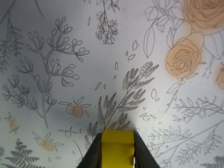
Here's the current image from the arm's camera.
| the short yellow brick near (117, 140) depth value | 8 centimetres |
